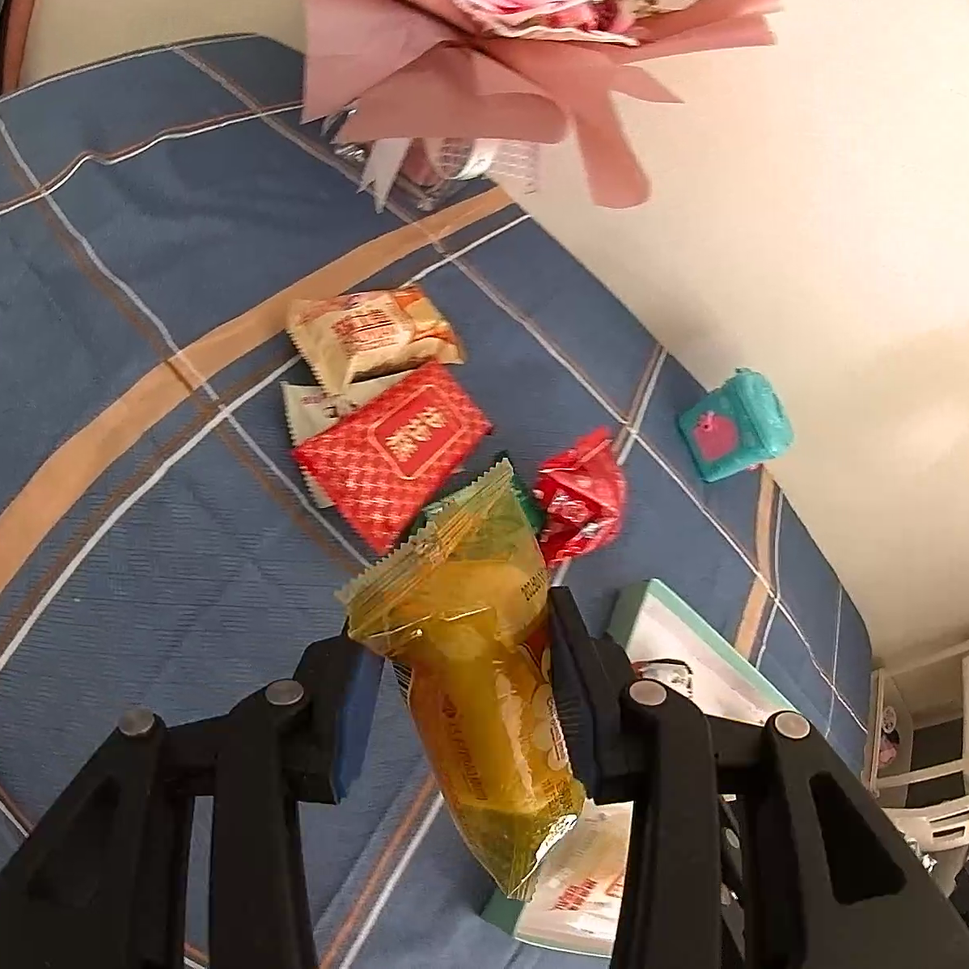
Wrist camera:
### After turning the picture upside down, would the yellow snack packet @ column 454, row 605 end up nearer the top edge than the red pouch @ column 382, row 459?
yes

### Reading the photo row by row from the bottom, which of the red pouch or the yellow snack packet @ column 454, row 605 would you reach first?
the yellow snack packet

